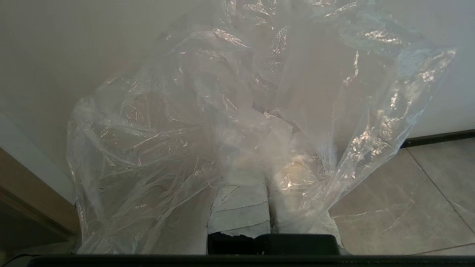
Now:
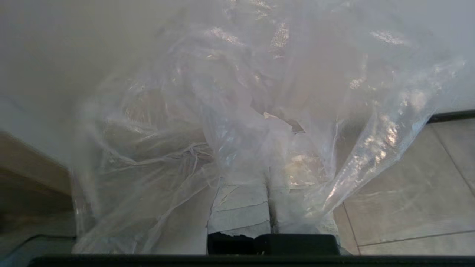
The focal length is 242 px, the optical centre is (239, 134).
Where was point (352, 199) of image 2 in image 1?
[342, 220]
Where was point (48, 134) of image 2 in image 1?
[47, 162]
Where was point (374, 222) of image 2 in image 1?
[366, 241]
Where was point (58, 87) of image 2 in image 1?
[65, 114]
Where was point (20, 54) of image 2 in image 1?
[39, 82]
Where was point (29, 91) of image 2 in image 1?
[39, 118]
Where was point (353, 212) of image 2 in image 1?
[344, 232]
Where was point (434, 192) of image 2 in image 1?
[418, 209]
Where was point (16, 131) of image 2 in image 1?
[20, 156]
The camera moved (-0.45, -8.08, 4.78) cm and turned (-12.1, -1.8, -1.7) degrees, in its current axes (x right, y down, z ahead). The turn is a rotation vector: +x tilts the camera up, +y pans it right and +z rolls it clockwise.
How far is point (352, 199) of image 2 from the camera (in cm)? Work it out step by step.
In image 1: (342, 220)
Lens distortion: small
Corrected for the turn = (342, 220) rotated by (12.1, 1.8, 1.7) degrees = (344, 169)
Parallax in y = 169 - 199 = -30 px
Pixels from centre = 169 - 134 = 35 px
Depth = (focal length × move down - pixels from centre × move ahead) / parallax = (242 × (-8.08) - 35 × 4.78) / (-30) = (-1955.36 - 167.3) / (-30) = -2122.66 / (-30) = 70.8 cm
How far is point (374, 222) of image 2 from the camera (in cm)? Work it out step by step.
In image 1: (366, 241)
Lens distortion: small
Corrected for the turn = (366, 241) rotated by (12.1, 1.8, 1.7) degrees = (364, 189)
Parallax in y = 189 - 222 = -33 px
Pixels from centre = 189 - 134 = 55 px
Depth = (focal length × move down - pixels from centre × move ahead) / parallax = (242 × (-8.08) - 55 × 4.78) / (-33) = (-1955.36 - 262.9) / (-33) = -2218.26 / (-33) = 67.2 cm
